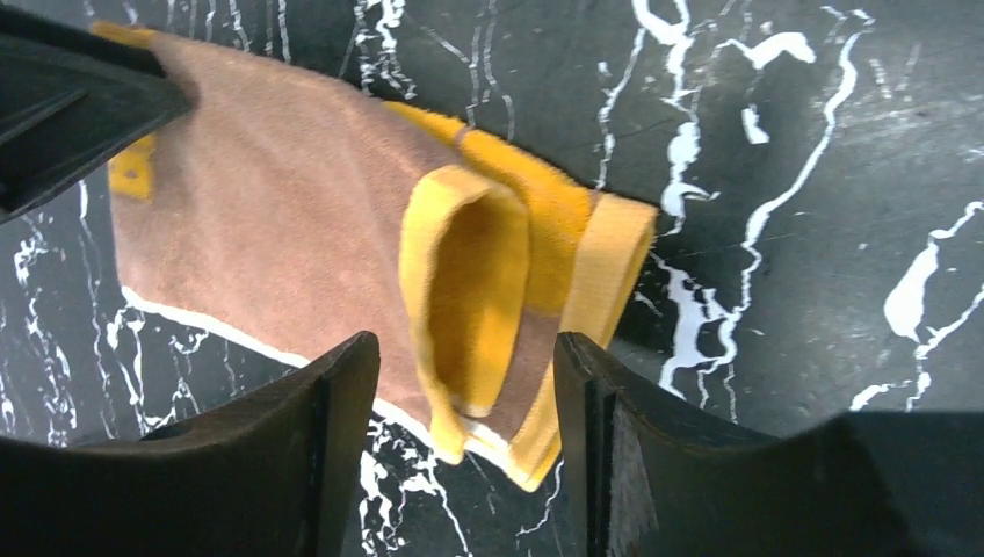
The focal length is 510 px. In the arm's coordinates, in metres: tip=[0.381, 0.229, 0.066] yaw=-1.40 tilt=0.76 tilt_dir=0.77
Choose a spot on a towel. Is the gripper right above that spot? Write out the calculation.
Towel: at (330, 215)
Spot straight below the gripper: (518, 305)
Offset right in the picture ~ -0.080 m
Offset up in the picture ~ 0.028 m
Picture right, in the arm's axes = (cos(yaw), sin(yaw)) = (cos(-1.40), sin(-1.40)) = (0.170, -0.985)
Picture up, in the arm's axes = (-sin(yaw), cos(yaw)) = (0.985, 0.170)
Move = offset right * picture right + offset up * picture up = -0.080 * (0.170, -0.985) + 0.028 * (0.985, 0.170) = (0.014, 0.084) m
Goal = tip + move = (0.381, 0.229) + (0.014, 0.084) = (0.395, 0.313) m
Distance to move = sqrt(0.014**2 + 0.084**2) = 0.085 m
Lined up (within 0.02 m)? 0.085 >= 0.02, so no
